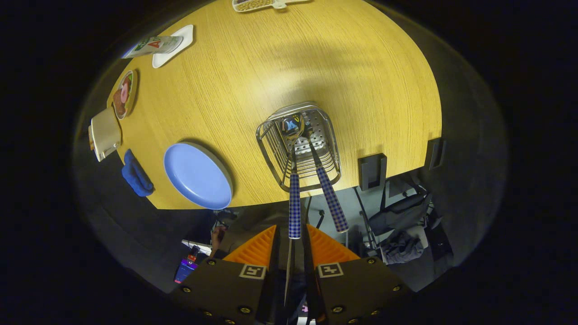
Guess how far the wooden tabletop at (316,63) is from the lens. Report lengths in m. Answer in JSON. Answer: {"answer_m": 0.17}
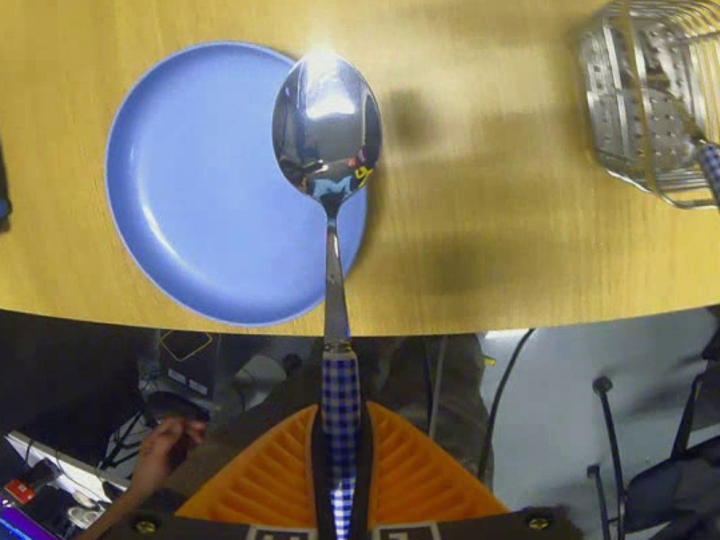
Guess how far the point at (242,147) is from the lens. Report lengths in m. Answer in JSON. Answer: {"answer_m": 0.28}
